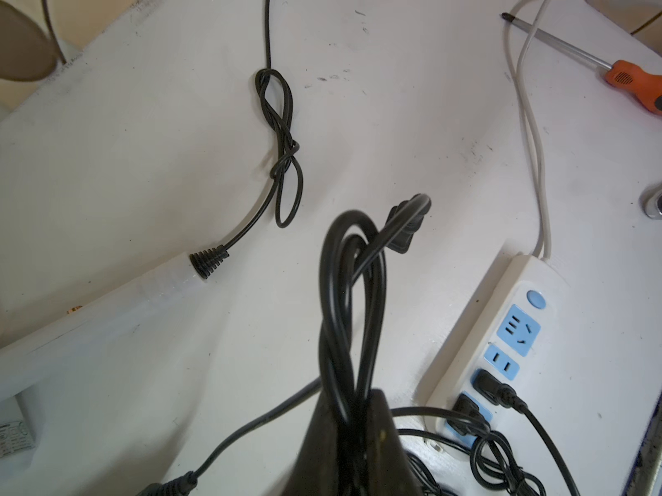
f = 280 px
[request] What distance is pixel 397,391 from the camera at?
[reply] 26.3 cm
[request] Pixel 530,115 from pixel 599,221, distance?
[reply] 14.0 cm
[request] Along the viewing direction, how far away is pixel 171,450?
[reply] 25.2 cm
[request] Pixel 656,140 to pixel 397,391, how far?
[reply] 42.9 cm
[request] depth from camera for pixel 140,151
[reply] 29.7 cm
